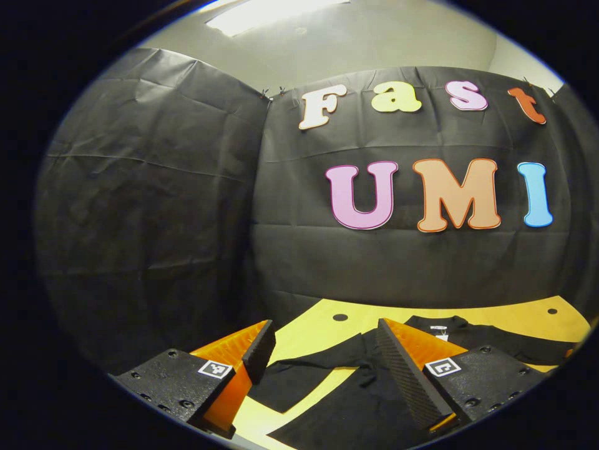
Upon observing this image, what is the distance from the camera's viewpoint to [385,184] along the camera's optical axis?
68.3cm

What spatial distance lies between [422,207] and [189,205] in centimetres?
87.5

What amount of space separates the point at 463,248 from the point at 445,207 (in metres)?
0.18

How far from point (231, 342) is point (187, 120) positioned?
897 millimetres

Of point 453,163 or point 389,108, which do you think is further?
point 389,108

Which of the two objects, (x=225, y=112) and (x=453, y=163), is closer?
(x=453, y=163)

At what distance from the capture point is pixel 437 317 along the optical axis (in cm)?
47.8

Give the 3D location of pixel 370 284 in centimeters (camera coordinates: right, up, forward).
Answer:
(27.3, -26.5, 70.8)

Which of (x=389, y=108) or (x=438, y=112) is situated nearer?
(x=438, y=112)

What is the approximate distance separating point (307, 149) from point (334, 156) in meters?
0.16

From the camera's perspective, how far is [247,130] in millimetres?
959

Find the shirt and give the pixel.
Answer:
[358, 400]

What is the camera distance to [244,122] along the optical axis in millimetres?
935

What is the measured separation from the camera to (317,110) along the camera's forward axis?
879mm

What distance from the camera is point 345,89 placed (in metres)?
0.79

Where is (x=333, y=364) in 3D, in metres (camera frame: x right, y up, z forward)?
(0.063, -0.355, 0.337)

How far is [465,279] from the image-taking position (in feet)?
1.67

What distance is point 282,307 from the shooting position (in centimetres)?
91.1

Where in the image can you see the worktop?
(520, 319)
